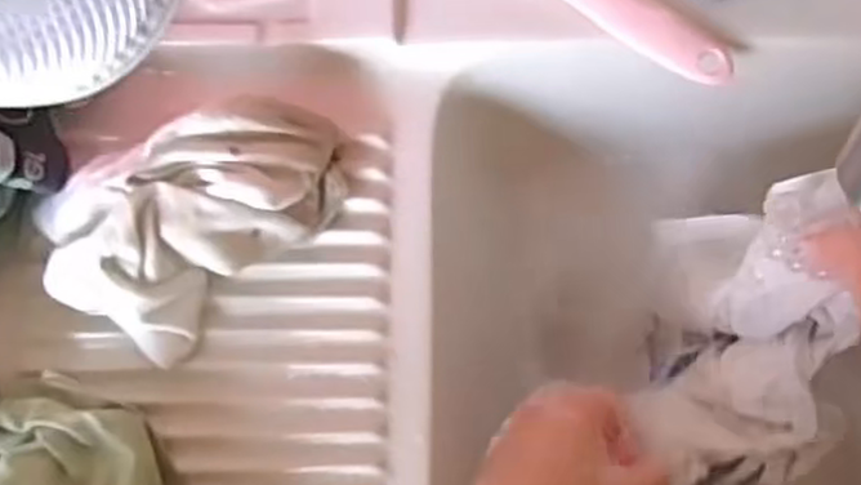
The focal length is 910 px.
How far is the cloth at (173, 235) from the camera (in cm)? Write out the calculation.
Opposite edges: (83, 314), (300, 110)
Real size ≈ 14.3 cm
Size in the image = sqrt((300 - 83)^2 + (314 - 110)^2) = 298 px
Distance = focal length * real size / size in the image = 910 * 14.3 / 298 = 43.7 cm
